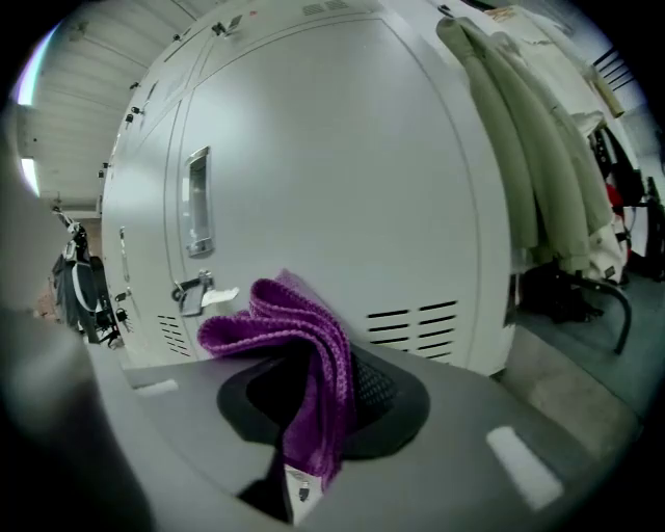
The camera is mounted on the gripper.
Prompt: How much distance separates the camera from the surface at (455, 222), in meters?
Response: 0.086 meters

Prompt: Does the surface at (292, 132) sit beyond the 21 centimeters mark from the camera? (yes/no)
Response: no

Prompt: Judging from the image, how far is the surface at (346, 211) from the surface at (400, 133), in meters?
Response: 0.068 meters

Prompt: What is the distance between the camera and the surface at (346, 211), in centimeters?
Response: 9.7 centimeters

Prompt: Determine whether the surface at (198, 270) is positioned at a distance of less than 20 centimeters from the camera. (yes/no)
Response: yes

